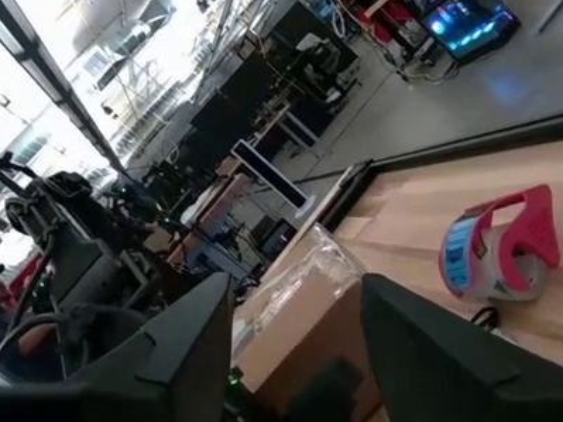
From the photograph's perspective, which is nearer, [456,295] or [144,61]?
[456,295]

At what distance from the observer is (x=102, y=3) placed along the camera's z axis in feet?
12.570

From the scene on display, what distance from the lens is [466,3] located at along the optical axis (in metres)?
3.671

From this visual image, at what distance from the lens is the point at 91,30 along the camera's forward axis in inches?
156.29

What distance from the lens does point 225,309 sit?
86 mm

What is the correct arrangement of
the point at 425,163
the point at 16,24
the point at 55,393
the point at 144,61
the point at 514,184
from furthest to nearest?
the point at 144,61 → the point at 16,24 → the point at 425,163 → the point at 514,184 → the point at 55,393

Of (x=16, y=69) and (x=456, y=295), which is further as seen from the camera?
(x=16, y=69)

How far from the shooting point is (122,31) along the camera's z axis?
4.206 metres

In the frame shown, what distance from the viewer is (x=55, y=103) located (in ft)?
13.060

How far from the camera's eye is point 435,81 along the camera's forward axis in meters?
4.121

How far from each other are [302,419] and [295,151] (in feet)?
14.701

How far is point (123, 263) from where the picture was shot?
0.358m

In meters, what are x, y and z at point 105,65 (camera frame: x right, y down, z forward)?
(-1.642, -1.349, 4.177)

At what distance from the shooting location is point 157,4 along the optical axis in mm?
4270

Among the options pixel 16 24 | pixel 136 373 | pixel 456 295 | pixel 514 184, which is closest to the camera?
pixel 136 373

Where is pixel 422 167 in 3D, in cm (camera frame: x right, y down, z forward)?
(20.6, -6.4, 68.8)

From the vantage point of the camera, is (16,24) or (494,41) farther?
(494,41)

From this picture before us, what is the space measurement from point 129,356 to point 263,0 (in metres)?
4.933

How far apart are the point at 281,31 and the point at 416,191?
4.326 meters

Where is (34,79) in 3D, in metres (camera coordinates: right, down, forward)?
(-1.943, -1.032, 3.492)

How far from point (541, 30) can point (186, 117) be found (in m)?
2.947

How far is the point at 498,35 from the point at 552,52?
0.829 metres

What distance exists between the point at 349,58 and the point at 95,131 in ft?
8.594
